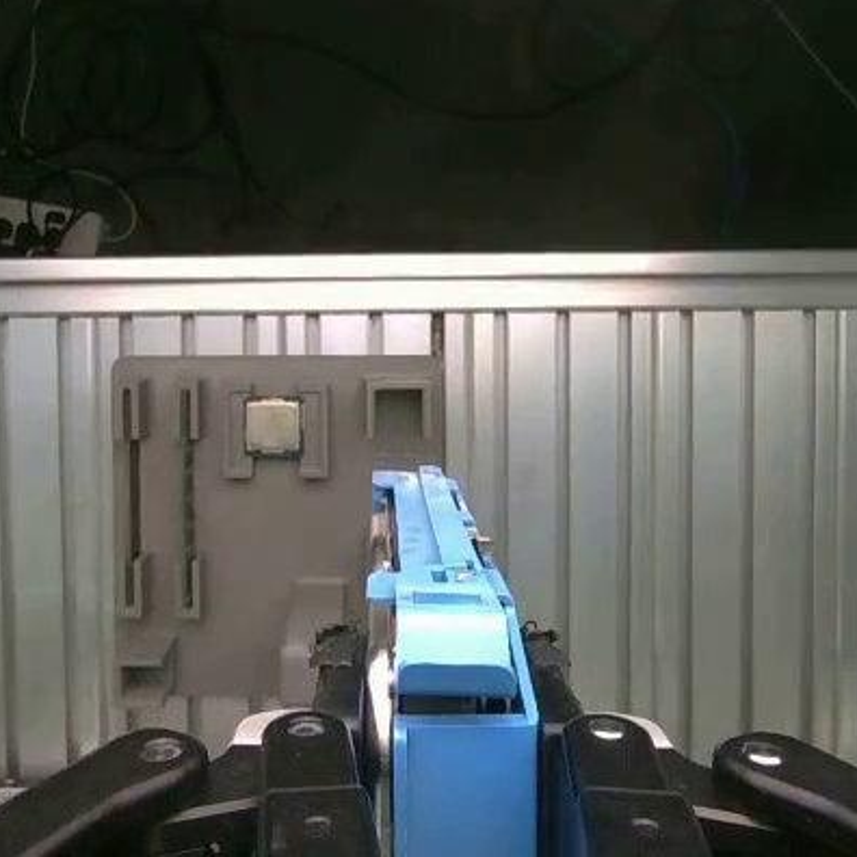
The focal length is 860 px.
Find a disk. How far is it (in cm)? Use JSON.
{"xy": [427, 544], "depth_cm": 17.0}
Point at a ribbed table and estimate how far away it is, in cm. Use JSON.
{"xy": [762, 511], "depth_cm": 54.7}
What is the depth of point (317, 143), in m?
1.352
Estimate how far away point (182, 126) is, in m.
1.352
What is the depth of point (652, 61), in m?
1.353
